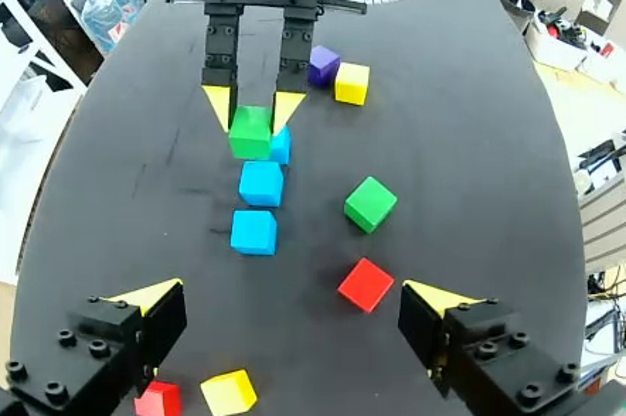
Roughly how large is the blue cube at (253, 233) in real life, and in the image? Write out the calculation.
True span ≈ 3.5 cm
Endpoints: (231, 233), (275, 233)
Span in the image = 275 - 231 = 44 px
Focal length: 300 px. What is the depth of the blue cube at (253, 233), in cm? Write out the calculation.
Depth = focal length × true span / span in the image = 300 × 3.5 / 44 = 23.9 cm
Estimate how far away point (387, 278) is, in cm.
20.0
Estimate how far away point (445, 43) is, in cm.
33.3
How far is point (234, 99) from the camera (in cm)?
21.5
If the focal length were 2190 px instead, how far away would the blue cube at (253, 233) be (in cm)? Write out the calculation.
Depth = focal length × true span / span in the image = 2190 × 3.5 / 44 = 174.2 cm
